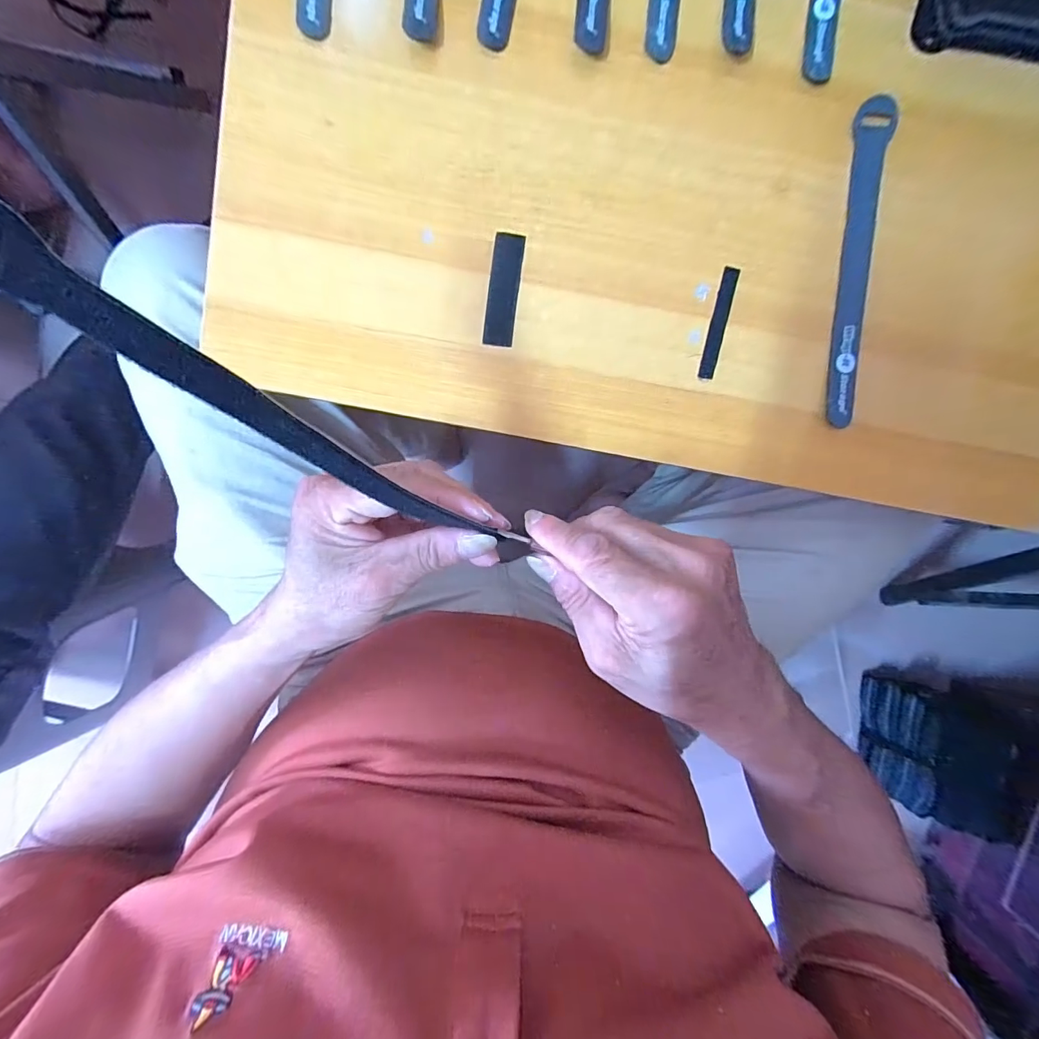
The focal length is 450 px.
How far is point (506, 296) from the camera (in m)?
0.291
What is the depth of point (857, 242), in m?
0.288
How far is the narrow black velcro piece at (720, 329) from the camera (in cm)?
29.9
